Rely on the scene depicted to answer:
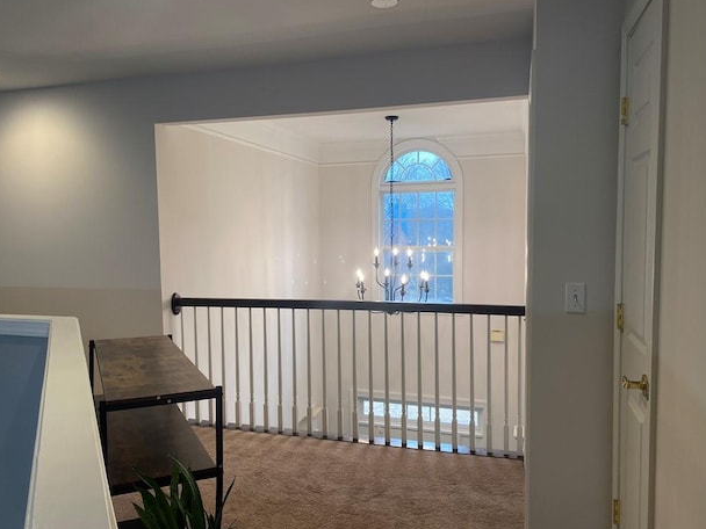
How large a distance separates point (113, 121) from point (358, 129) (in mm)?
3170

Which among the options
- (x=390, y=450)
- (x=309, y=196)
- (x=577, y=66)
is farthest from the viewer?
(x=309, y=196)

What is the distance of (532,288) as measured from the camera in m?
2.07

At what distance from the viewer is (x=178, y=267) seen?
4253 mm

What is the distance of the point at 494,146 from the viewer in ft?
22.2

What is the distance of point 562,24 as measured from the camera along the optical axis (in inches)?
77.9

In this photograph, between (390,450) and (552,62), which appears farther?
(390,450)

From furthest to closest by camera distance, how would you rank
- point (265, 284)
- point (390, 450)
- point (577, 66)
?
point (265, 284)
point (390, 450)
point (577, 66)

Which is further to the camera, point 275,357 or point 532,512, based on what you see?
point 275,357

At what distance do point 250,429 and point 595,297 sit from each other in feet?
8.66

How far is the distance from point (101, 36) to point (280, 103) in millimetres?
1086

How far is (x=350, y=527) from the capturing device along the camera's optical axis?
8.47 ft

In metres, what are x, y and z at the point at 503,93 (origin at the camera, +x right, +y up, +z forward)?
(0.85, 0.97, 3.17)

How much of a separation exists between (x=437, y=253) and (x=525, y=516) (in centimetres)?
493

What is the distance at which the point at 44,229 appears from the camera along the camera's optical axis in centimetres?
413

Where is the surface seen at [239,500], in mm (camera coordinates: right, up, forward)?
(-579, -1208, 2839)

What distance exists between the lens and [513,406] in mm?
6453

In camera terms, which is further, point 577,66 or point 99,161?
point 99,161

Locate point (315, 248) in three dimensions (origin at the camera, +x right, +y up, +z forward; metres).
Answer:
(-0.50, 0.21, 7.42)

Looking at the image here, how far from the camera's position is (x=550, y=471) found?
2.11 m

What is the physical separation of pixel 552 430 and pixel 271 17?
2241mm

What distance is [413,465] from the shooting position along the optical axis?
10.6 feet

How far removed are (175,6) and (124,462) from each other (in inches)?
77.7
